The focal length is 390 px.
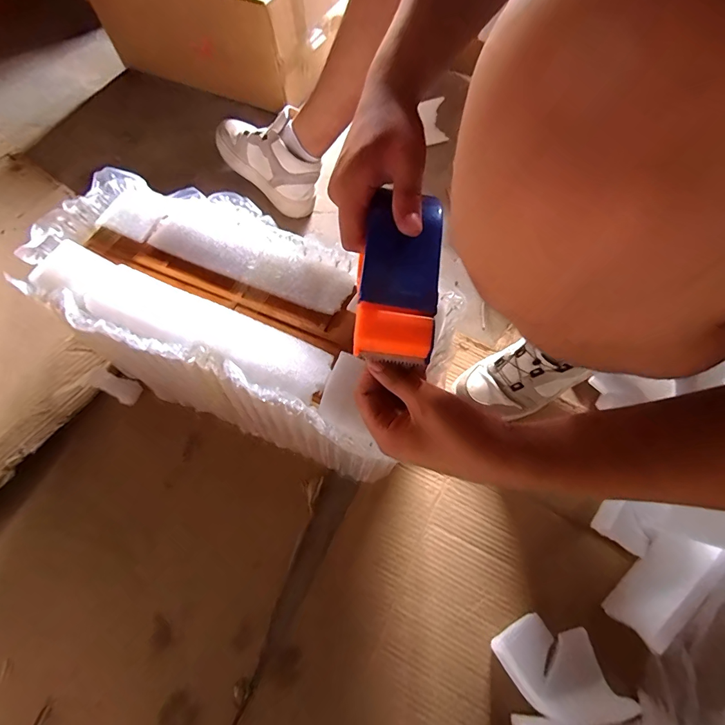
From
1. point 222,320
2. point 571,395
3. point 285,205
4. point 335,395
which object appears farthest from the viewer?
point 285,205

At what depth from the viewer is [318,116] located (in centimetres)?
67.6

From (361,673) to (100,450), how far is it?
1.585 ft

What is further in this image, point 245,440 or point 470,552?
point 245,440

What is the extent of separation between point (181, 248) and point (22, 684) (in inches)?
22.79

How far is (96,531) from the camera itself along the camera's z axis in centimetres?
56.0

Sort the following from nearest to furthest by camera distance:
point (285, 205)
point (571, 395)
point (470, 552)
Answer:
point (470, 552), point (571, 395), point (285, 205)

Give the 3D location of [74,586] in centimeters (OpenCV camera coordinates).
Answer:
(-39.8, 31.0, 53.6)

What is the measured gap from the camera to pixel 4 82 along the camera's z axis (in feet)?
3.276

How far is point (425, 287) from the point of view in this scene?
302 mm

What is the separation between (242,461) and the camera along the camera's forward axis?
2.107ft

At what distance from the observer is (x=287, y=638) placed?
19.72 inches

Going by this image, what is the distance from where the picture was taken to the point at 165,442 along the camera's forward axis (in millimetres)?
611

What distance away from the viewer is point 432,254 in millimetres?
309

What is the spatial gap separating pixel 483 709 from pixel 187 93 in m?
1.329

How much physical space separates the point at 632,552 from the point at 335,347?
0.490 m

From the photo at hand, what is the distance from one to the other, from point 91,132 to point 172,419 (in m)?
0.791

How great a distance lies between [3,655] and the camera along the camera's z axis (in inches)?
19.17

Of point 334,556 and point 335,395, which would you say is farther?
point 334,556

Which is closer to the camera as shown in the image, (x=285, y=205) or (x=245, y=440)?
(x=245, y=440)

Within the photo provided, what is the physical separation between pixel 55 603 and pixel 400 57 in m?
0.753

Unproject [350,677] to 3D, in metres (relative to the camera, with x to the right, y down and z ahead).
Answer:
(-0.015, 0.394, 0.486)

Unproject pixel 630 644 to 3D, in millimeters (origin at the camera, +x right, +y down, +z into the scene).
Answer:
(330, 348, 478)
